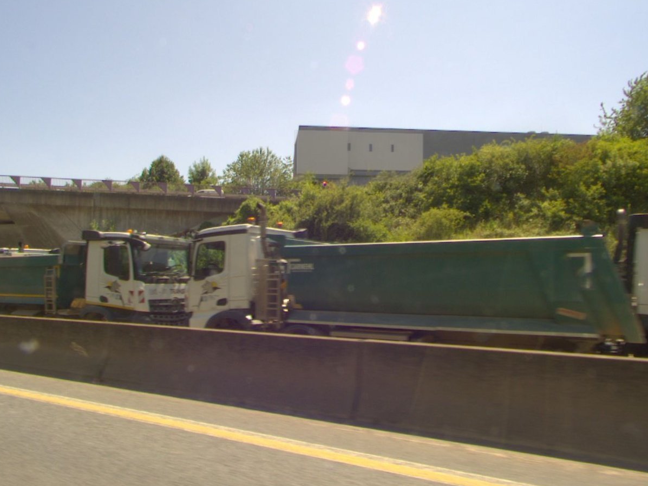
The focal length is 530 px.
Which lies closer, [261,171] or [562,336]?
[562,336]

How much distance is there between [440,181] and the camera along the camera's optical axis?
39268mm

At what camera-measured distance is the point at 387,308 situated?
9.63 meters

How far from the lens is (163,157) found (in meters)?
63.1

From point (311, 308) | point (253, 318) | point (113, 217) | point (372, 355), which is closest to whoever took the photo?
point (372, 355)

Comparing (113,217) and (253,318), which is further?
(113,217)

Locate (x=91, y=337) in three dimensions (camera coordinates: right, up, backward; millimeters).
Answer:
(-3510, -1370, -7765)

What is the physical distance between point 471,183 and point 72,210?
31.8m

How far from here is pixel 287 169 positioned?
61034 mm

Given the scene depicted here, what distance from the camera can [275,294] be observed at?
35.6ft

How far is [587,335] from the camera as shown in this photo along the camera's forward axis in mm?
7940

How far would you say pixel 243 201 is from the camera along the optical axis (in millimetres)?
44331

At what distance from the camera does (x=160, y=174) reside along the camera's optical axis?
6261 centimetres

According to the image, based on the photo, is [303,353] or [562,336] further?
[562,336]

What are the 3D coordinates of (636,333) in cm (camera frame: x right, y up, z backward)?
(449, -126, -787)

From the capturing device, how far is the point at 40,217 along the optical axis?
43.4m

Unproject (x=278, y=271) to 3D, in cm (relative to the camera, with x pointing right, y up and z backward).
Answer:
(-96, -58, -1099)

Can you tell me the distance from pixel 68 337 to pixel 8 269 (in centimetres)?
830

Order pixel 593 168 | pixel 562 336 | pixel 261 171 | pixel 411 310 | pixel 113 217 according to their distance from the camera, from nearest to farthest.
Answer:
pixel 562 336 → pixel 411 310 → pixel 593 168 → pixel 113 217 → pixel 261 171

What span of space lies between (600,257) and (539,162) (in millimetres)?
30804

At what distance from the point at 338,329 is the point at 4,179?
4146 cm

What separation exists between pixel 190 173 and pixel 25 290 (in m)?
49.9

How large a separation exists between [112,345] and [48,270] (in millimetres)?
7491
